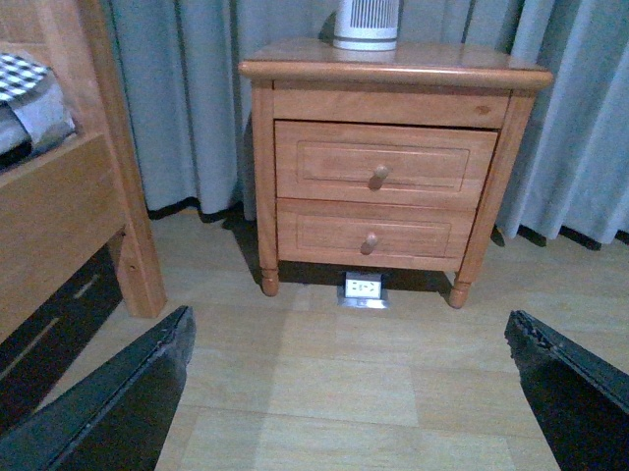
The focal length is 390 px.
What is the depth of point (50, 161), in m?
0.51
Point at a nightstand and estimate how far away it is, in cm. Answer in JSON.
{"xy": [385, 151], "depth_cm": 66.1}
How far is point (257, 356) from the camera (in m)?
0.74
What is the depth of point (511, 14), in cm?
80.0
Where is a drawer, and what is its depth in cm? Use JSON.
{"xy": [344, 162], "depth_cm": 67.8}
